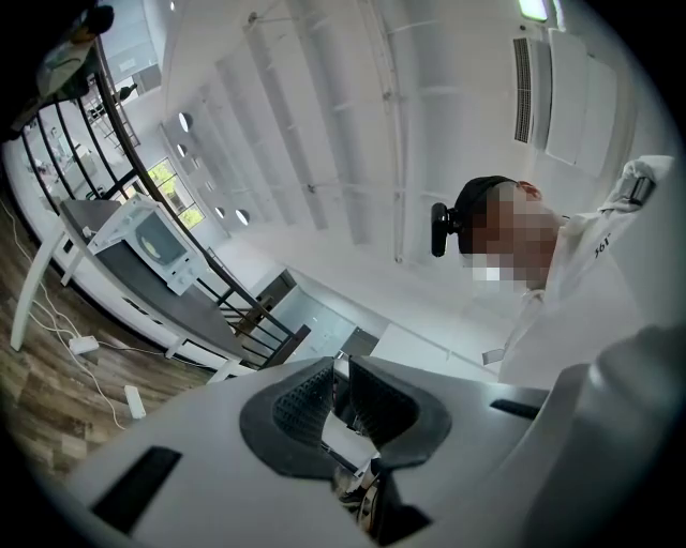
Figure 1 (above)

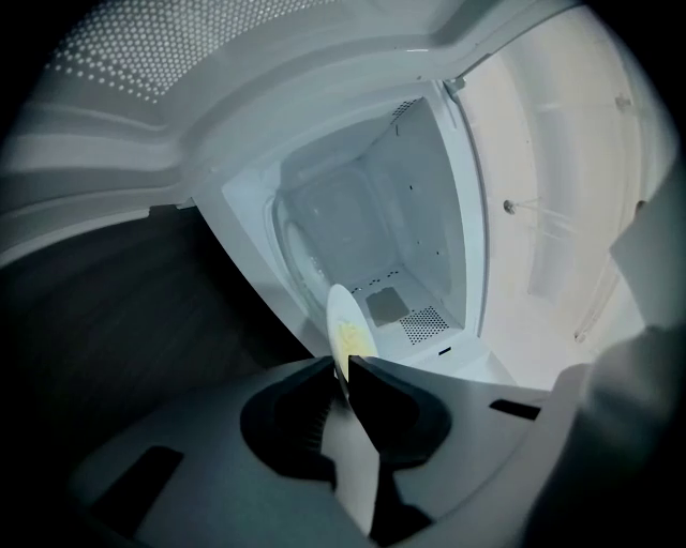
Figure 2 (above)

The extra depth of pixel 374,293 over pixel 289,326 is 0.21 metres.
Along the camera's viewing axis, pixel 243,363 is 0.12 metres out.
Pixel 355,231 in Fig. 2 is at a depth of 0.39 metres.
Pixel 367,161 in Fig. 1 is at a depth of 2.47 metres.
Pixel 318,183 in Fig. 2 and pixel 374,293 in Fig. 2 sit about 0.29 metres from each other.
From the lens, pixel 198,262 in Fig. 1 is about 0.74 metres away.
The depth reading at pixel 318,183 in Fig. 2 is 0.33 metres.
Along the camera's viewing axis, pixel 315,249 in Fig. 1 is 4.47 metres out.
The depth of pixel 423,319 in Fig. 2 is 0.26 metres.
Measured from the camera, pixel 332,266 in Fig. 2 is 0.42 metres away.
